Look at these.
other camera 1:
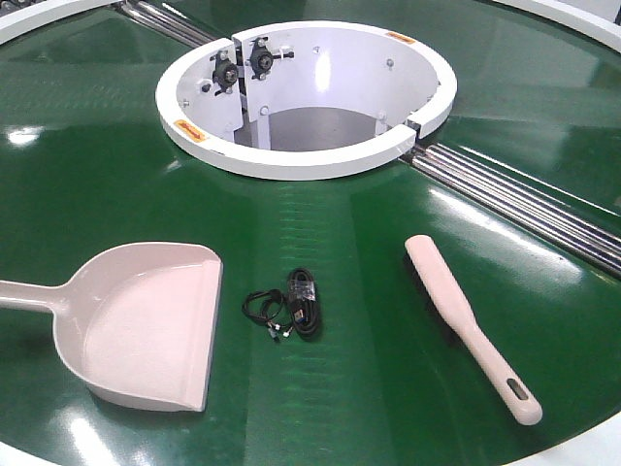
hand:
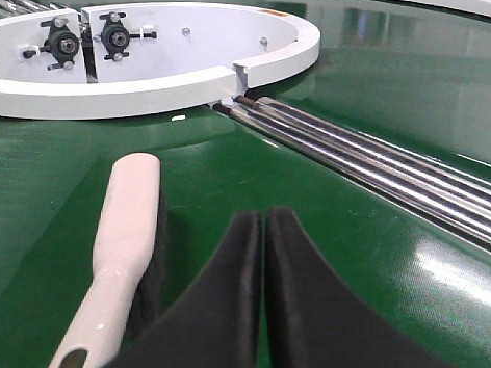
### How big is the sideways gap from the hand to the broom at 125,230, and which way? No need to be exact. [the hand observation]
8 cm left

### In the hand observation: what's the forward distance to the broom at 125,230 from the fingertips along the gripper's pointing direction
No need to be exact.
~18 cm

